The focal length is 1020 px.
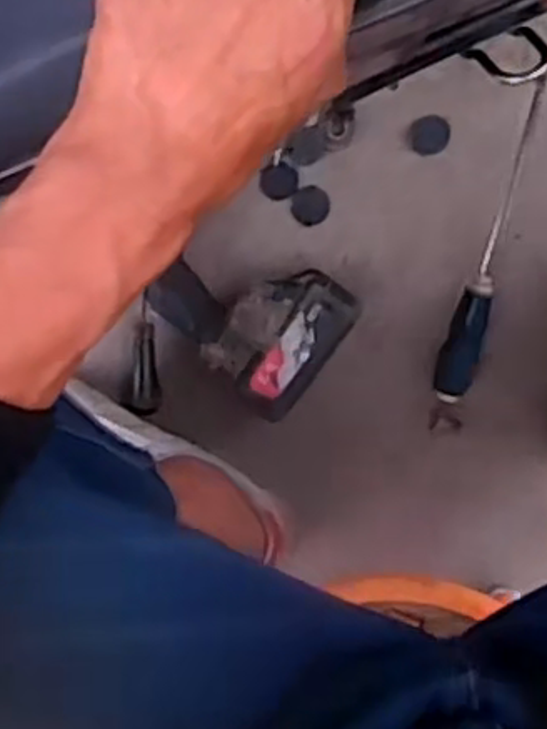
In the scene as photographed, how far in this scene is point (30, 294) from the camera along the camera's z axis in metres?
0.37

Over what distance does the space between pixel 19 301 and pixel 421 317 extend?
490mm

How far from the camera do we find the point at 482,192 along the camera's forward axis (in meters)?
0.79

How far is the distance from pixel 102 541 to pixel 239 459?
368 mm

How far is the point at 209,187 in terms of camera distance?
1.264 ft

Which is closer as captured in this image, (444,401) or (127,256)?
(127,256)

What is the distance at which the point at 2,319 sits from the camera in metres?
0.37

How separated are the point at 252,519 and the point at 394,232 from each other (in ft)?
0.82

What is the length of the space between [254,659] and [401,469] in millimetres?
362

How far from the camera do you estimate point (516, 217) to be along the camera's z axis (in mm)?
791

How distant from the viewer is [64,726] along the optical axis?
45.8 cm

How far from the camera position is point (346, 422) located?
82.3cm

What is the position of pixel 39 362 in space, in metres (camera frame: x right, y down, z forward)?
(-0.087, -0.001, 0.374)

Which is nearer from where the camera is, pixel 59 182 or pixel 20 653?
pixel 59 182

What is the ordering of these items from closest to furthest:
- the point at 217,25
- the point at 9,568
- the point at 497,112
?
1. the point at 217,25
2. the point at 9,568
3. the point at 497,112

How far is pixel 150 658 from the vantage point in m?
0.47

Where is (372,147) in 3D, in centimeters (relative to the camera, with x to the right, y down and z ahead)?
(7.6, -16.8, 79.7)

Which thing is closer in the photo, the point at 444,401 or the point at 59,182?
the point at 59,182

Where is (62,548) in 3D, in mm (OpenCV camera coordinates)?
(-94, 82, 449)

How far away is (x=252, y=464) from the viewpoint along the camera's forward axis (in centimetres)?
82.1

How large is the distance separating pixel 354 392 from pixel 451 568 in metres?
0.16

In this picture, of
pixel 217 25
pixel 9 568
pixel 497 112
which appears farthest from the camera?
pixel 497 112

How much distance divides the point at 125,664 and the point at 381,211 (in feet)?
1.48
